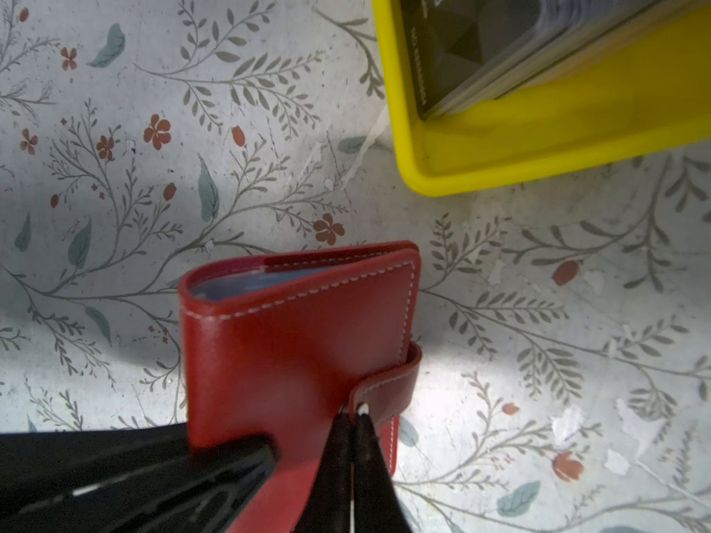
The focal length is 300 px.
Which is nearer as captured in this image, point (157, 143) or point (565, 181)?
point (565, 181)

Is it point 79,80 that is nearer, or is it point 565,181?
point 565,181

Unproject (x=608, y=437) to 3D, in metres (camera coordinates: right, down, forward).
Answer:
(0.106, 0.067, 0.126)

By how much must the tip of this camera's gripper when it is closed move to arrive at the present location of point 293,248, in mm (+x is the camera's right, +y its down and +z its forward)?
(-29, -57, 52)

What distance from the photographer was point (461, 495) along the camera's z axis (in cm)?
14.4

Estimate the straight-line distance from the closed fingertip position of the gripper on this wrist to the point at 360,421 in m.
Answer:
0.009

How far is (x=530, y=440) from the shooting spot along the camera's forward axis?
13.4 centimetres

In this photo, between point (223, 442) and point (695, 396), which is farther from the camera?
point (695, 396)

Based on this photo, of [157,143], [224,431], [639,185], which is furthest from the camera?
[157,143]

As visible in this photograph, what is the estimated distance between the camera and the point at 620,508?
12.9 cm

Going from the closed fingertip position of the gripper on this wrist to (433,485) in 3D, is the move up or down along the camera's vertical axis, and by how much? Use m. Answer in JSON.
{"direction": "down", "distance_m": 0.051}

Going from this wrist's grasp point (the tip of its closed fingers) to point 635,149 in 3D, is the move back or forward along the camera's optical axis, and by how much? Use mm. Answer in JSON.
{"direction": "back", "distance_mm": 17}

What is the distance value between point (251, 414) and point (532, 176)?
100 millimetres

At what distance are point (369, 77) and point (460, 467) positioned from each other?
172mm

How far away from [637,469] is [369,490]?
13.3cm

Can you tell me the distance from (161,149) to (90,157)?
0.049 metres

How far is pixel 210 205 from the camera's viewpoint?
154 mm

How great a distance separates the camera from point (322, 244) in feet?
0.469

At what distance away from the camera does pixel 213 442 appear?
84mm

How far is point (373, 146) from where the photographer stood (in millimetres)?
132

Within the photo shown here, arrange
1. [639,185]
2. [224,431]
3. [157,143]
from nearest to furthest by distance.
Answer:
1. [224,431]
2. [639,185]
3. [157,143]

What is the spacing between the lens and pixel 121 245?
171 mm

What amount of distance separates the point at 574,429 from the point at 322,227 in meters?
0.138

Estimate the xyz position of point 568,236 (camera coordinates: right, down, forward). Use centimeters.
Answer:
(8.5, -1.1, 12.0)

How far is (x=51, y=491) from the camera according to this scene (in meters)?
0.074

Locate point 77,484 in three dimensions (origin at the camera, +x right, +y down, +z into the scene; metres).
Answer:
(-0.070, 0.052, 0.076)

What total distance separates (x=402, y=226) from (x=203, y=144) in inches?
4.24
